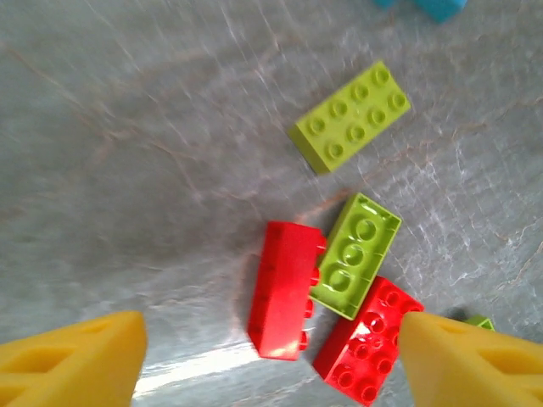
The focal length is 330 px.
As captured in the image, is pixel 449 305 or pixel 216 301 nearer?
pixel 216 301

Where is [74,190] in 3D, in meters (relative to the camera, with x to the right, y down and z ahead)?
(-0.096, -0.007, 0.164)

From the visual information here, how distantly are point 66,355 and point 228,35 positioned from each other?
17.2 centimetres

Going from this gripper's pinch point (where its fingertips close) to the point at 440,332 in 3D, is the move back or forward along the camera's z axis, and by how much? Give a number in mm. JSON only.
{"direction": "back", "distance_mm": 17}

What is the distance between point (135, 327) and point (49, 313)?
102 mm

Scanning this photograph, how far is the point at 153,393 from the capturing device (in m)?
0.17

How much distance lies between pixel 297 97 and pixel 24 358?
0.17 metres

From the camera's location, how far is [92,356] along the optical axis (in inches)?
2.68

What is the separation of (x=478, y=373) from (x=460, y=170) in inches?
7.34

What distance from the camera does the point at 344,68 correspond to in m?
0.20

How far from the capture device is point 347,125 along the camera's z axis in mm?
178

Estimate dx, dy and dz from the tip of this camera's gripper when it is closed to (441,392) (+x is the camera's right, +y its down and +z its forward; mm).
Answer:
(38, 7, -20)

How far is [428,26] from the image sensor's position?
0.705ft

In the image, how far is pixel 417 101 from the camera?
0.21 meters

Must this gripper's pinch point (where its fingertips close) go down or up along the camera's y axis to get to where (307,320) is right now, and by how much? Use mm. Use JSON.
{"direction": "down", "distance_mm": 32}

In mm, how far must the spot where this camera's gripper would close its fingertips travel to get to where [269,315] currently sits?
62

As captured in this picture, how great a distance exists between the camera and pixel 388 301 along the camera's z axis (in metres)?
0.18

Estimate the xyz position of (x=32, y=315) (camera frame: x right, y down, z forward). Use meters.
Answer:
(-0.112, 0.053, 0.158)

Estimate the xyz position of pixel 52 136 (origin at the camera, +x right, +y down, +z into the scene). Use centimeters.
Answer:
(-10.6, -3.4, 16.2)

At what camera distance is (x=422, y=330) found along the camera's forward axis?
83mm

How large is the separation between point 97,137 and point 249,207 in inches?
3.37

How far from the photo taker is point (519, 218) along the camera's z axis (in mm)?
227

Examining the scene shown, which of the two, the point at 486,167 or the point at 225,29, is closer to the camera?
the point at 225,29

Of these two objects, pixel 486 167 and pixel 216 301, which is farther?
pixel 486 167

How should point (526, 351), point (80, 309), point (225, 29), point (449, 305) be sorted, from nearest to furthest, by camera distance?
point (526, 351)
point (80, 309)
point (225, 29)
point (449, 305)

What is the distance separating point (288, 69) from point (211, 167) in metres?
0.07

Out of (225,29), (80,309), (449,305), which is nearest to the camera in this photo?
(80,309)
